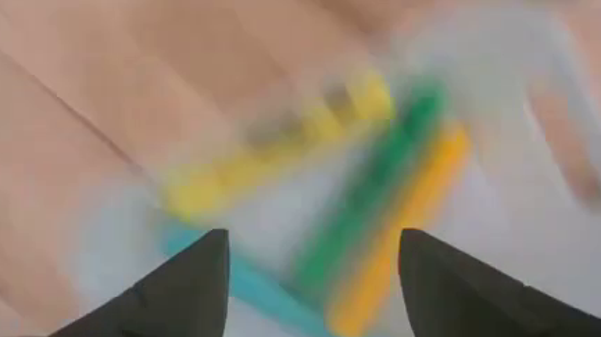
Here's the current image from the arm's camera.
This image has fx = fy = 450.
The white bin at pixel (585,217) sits 22.5 cm from the gripper's fingertips.
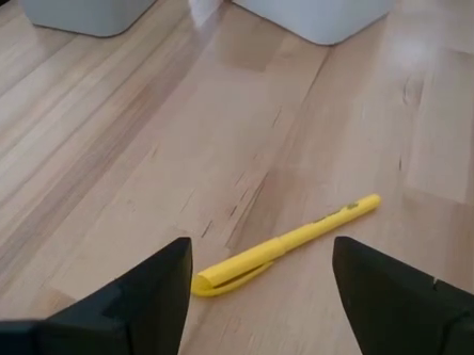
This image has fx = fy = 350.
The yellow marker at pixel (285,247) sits 10.7 cm from the gripper's fingertips.
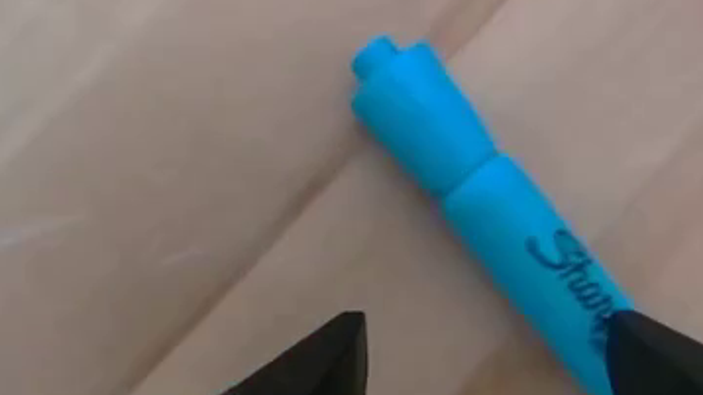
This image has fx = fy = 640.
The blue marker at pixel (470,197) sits 2.6 cm from the gripper's fingertips.
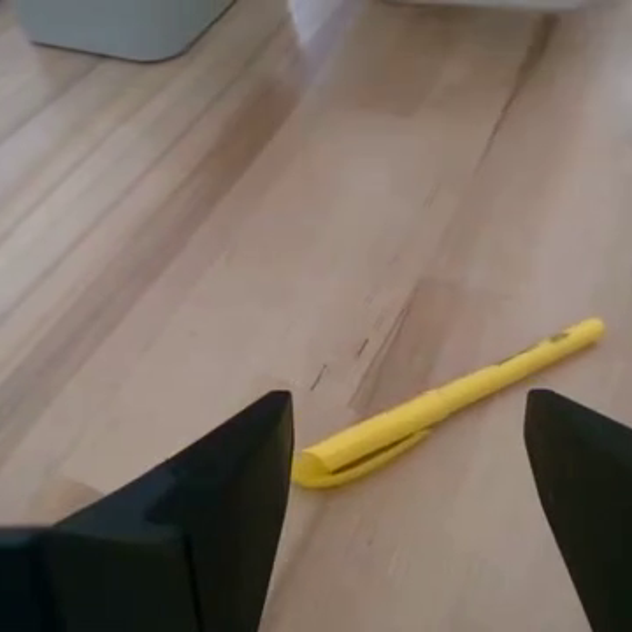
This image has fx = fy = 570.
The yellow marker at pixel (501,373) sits 11.8 cm from the gripper's fingertips.
